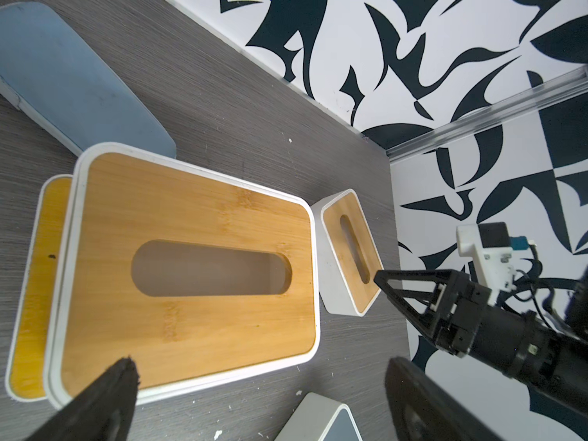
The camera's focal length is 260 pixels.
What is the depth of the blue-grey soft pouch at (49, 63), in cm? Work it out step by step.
True span ≈ 8.5 cm
Edges: (16, 109), (74, 31)
Span in pixels = sqrt((74 - 16)^2 + (109 - 31)^2) = 97 px
Distance = focal length * true span / span in pixels = 260 * 8.5 / 97 = 22.8 cm
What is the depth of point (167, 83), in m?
0.344
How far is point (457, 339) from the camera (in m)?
0.256
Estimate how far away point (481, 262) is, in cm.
28.6
